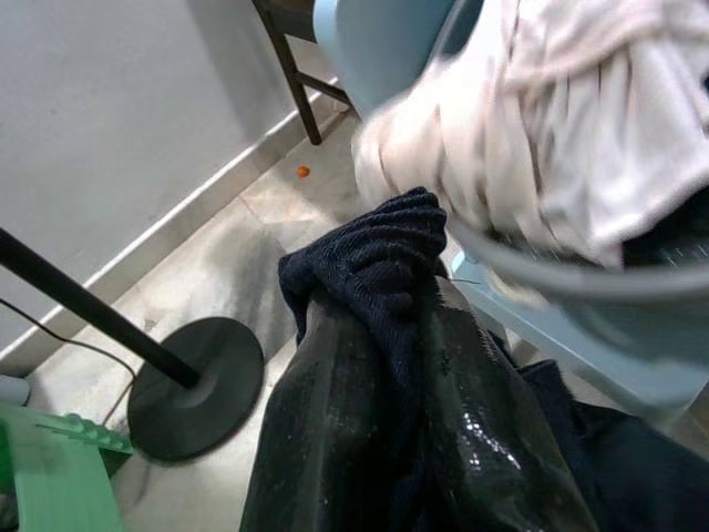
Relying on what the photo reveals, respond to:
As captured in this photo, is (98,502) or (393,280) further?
(98,502)

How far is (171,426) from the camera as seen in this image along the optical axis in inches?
34.58

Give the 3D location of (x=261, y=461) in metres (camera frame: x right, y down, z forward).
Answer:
(-0.013, 0.026, 0.059)

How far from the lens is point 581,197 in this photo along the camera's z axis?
0.231 m

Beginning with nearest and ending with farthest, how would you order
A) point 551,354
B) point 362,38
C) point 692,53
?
point 692,53 → point 362,38 → point 551,354

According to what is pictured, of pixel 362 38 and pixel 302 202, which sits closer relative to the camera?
pixel 362 38

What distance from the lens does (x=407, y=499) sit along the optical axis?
62 mm

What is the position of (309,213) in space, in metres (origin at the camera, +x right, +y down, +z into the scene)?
(-0.127, -0.134, 1.150)

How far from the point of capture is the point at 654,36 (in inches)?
7.56

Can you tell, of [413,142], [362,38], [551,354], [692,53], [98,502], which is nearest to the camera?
[692,53]

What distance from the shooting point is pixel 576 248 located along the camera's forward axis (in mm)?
243

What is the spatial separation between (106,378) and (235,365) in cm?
34.9

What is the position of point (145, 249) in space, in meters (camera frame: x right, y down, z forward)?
(-0.559, -0.041, 1.167)

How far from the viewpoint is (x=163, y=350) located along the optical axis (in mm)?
847

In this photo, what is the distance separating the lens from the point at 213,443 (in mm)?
844

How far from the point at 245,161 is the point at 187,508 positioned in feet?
2.810

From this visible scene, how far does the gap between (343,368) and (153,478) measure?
968 mm

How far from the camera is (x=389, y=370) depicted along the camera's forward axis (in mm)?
65

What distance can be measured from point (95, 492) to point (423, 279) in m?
0.893

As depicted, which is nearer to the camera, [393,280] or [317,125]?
[393,280]

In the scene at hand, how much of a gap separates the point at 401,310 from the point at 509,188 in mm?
202

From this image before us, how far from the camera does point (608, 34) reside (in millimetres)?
199

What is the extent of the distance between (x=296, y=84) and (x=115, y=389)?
0.852 meters
